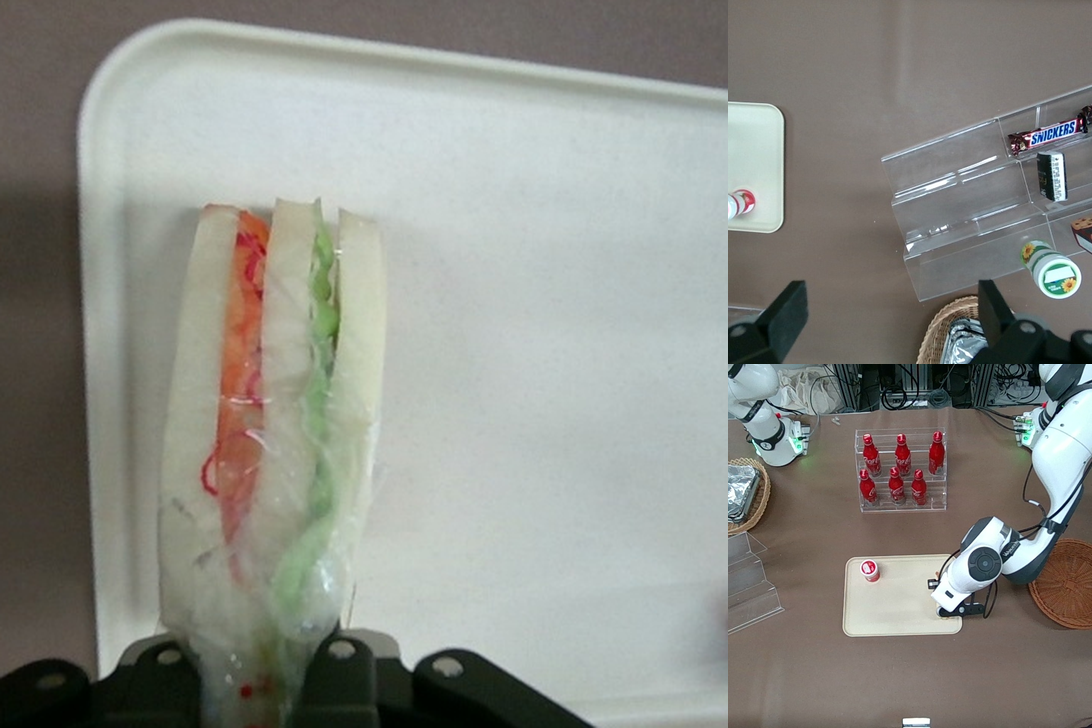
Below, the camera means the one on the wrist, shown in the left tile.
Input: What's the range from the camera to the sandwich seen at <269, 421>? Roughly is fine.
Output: 13 cm
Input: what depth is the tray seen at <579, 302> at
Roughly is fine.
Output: 23 cm
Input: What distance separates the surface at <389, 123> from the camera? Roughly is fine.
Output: 21 cm
